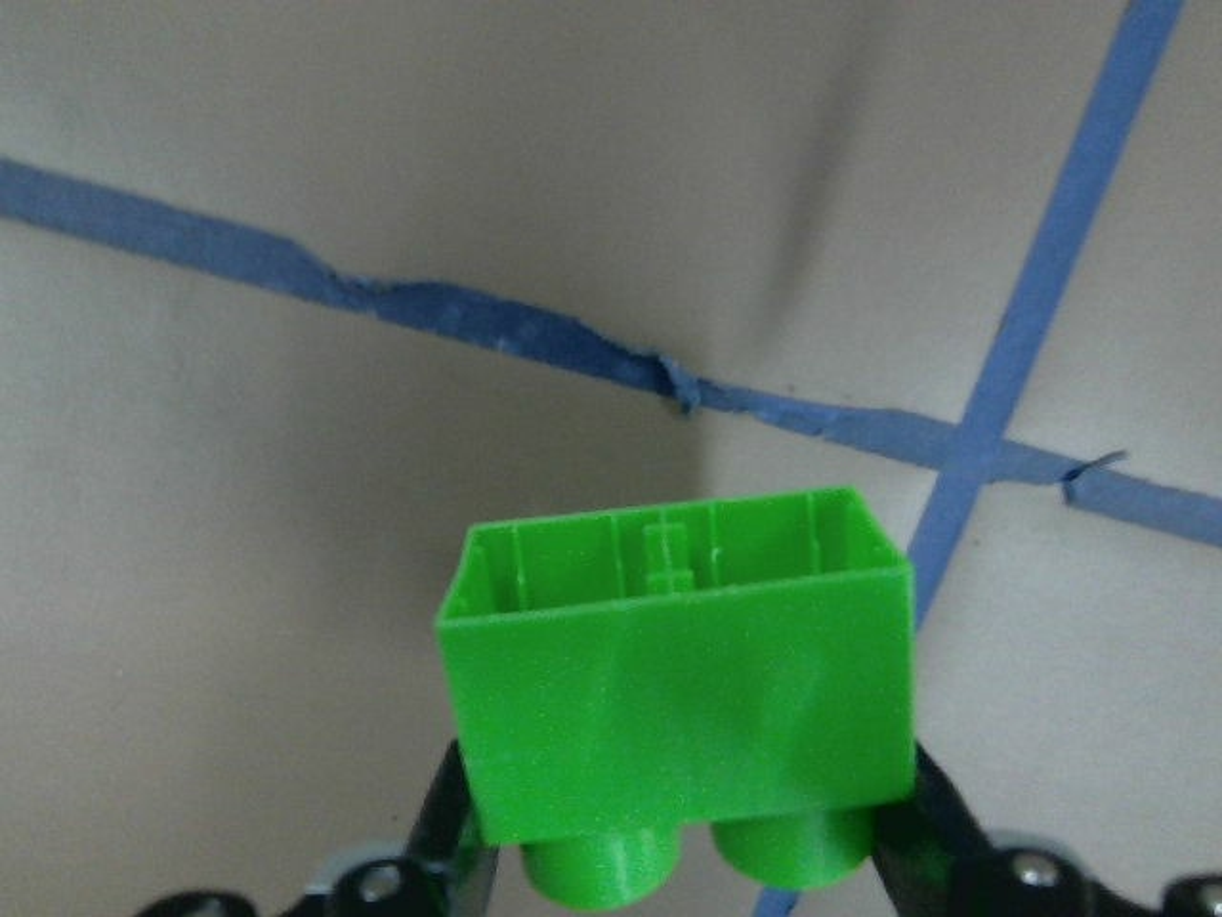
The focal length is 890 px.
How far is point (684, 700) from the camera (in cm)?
11.7
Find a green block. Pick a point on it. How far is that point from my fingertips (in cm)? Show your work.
Where the fingertips would meet: at (680, 778), depth: about 16.0 cm
Green block: at (680, 663), depth: about 11.6 cm
Forward = object depth - fingertip depth = 11.6 - 16.0 = -4.4 cm
Right of the fingertips: about -0.3 cm
Down from the fingertips: about -3.1 cm
Straight-line distance = sqrt(forward^2 + right^2 + down^2) = sqrt((-4.4)^2 + (-0.3)^2 + (-3.1)^2) = 5.4 cm
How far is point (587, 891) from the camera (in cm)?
12.8
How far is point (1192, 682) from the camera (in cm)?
20.2
